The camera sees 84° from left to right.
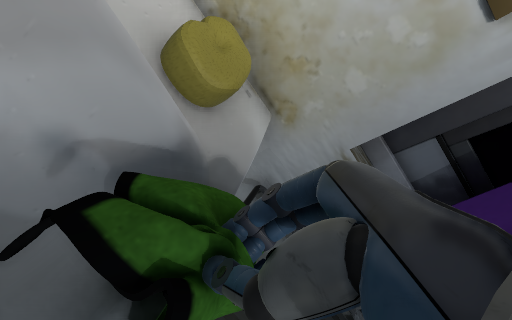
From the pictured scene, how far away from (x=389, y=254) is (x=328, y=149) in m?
0.273

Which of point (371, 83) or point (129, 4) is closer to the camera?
point (129, 4)

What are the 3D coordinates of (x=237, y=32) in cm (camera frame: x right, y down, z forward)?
(-1.8, -12.4, 27.7)

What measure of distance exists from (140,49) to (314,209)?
0.180 meters

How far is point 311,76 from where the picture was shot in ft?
0.978

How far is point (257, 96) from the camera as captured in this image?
326mm

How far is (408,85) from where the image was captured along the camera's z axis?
0.267 metres

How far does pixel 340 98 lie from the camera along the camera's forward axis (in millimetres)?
297

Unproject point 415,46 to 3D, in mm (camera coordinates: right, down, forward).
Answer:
(140, -100, 251)

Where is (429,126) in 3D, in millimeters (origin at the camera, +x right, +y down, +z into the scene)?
(196, -38, 322)

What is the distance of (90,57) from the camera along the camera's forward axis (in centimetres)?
23.5

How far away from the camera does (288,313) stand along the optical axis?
84 mm

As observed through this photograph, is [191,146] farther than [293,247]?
Yes

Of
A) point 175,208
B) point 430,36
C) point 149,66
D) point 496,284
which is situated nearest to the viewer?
point 496,284

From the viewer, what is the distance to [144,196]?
0.167 m

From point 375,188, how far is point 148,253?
0.337ft

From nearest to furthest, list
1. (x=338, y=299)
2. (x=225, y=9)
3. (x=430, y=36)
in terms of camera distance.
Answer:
(x=338, y=299)
(x=430, y=36)
(x=225, y=9)

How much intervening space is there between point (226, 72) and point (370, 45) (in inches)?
5.44

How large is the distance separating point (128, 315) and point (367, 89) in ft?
0.879

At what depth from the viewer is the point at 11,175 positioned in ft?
0.774

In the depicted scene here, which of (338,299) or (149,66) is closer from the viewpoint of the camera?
(338,299)

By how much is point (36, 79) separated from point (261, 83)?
214 millimetres

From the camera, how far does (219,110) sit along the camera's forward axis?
26.4 cm
